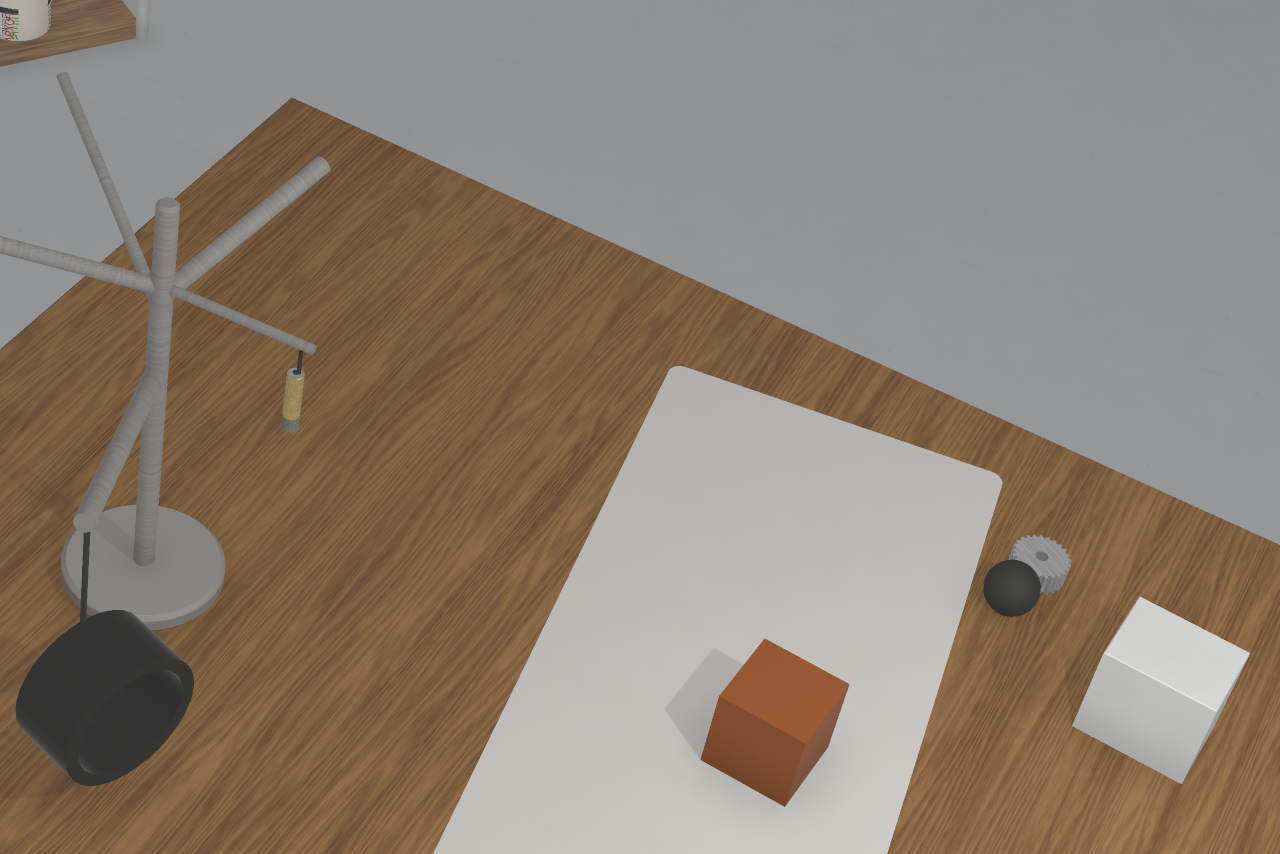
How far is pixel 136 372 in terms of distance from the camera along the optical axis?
186.6 centimetres

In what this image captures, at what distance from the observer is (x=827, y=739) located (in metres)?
1.702

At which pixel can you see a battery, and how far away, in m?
(292, 400), 1.563 m

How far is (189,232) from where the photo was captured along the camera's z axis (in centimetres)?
198.9

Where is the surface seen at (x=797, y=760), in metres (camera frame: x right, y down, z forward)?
(0.099, 0.209, 1.646)

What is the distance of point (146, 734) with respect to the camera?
157.4cm

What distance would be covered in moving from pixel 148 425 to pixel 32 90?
6.035ft

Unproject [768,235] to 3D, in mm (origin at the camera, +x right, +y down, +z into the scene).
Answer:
(166, -248, 3400)

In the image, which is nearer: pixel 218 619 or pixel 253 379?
pixel 218 619

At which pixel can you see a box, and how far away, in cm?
(1160, 689), 171.4 cm

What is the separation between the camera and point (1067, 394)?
326.9 centimetres

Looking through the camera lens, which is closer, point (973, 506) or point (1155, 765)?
point (1155, 765)

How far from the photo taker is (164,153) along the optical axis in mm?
3307

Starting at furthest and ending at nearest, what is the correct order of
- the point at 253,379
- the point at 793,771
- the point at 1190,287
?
1. the point at 1190,287
2. the point at 253,379
3. the point at 793,771

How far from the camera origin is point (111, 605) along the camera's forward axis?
1683mm

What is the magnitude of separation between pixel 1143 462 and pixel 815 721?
1.636 metres

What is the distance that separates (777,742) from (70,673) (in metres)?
0.440

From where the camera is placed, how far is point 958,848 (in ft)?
5.498

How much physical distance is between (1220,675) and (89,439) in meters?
0.780
